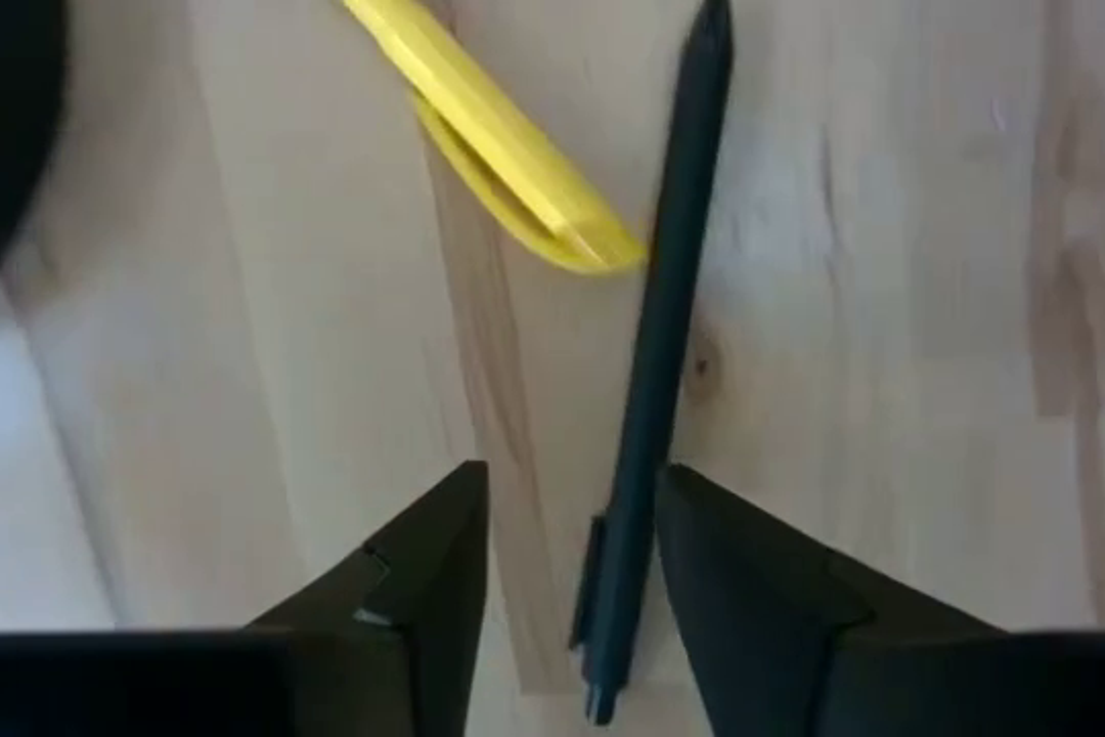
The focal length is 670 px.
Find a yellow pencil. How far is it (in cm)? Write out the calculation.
Location: (498, 140)
Edge pixels: (453, 169), (519, 107)
Apparent size = √((519 − 453)² + (169 − 107)²) = 91 px
Actual size ≈ 1.7 cm
Depth = focal length × actual size ÷ apparent size = 670 × 1.7 ÷ 91 = 12.5 cm
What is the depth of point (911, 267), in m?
0.128
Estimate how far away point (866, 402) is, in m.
0.132
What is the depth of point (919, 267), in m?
0.127
